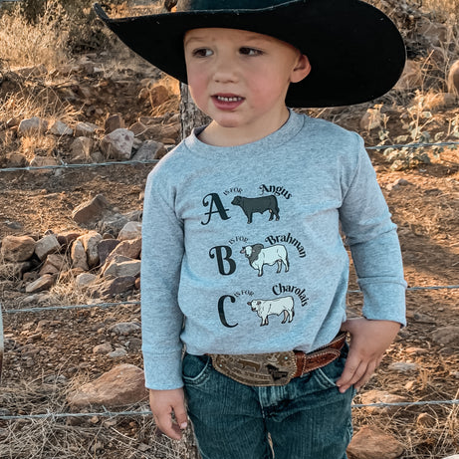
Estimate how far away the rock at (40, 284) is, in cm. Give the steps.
Endpoints: (25, 292), (56, 276)
Actual span ≈ 19.0 cm
Span in pixels = √((56 − 25)² + (292 − 276)²) = 35 px
Focal length ≈ 720 px
Distance from the camera = focal length × actual span / span in pixels = 720 × 19.0 / 35 = 390.9 cm
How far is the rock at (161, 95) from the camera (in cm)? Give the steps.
Endpoints: (158, 82), (158, 106)
Actual span ≈ 23.9 cm
Span in pixels = 106 − 82 = 24 px
Distance from the camera = focal length × actual span / span in pixels = 720 × 23.9 / 24 = 717.0 cm
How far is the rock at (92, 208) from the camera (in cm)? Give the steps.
Endpoints: (73, 221), (108, 201)
Actual span ≈ 26.5 cm
Span in pixels = √((108 − 73)² + (221 − 201)²) = 40 px
Distance from the camera = focal length × actual span / span in pixels = 720 × 26.5 / 40 = 477.0 cm
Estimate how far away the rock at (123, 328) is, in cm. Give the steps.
Endpoints: (110, 329), (140, 327)
Actual span ≈ 14.3 cm
Span in pixels = √((140 − 110)² + (329 − 327)²) = 30 px
Distance from the camera = focal length × actual span / span in pixels = 720 × 14.3 / 30 = 343.2 cm
